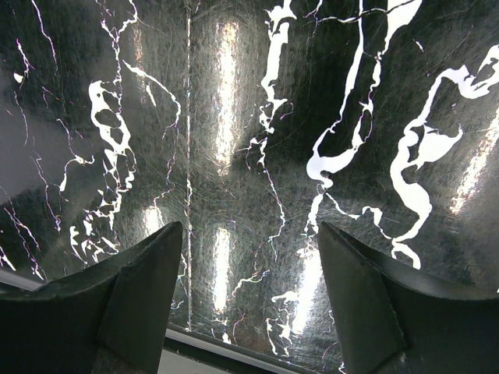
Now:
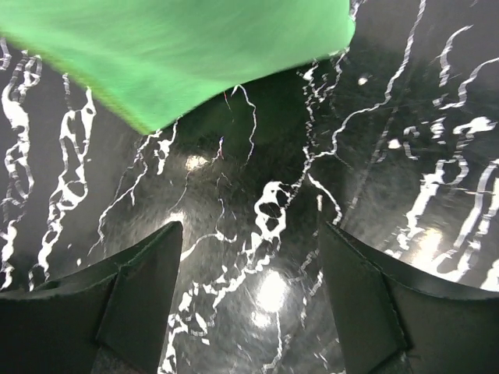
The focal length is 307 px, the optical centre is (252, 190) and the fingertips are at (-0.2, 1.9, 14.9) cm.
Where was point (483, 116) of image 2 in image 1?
out of view
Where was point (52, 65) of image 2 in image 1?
out of view
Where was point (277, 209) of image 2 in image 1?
[114, 116]
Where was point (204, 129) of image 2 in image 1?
out of view
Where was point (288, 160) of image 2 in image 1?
[94, 47]
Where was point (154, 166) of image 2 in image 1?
out of view
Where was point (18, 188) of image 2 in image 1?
out of view
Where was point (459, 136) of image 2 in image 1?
out of view
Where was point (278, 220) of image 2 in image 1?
[121, 130]
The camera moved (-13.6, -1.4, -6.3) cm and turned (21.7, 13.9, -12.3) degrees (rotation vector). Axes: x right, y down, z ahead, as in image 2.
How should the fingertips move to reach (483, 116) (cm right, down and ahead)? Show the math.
In image 1: out of view, so can't triangulate
Depth ≈ 20.2 cm
Right of the camera ≈ 15.5 cm
Down from the camera ≈ -5.0 cm
Offset = (right, down, depth) − fingertips = (15.5, -5.0, 20.2) − (-0.2, 1.9, 14.9) = (15.7, -6.9, 5.3) cm
Is that point where the fingertips would close? no
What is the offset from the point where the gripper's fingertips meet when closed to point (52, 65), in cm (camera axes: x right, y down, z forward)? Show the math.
In image 1: out of view, so can't triangulate
Depth ≈ 23.4 cm
Right of the camera ≈ -15.5 cm
Down from the camera ≈ -9.7 cm
Offset = (right, down, depth) − fingertips = (-15.5, -9.7, 23.4) − (-0.2, 1.9, 14.9) = (-15.3, -11.6, 8.5) cm
Is that point where the fingertips would close? no
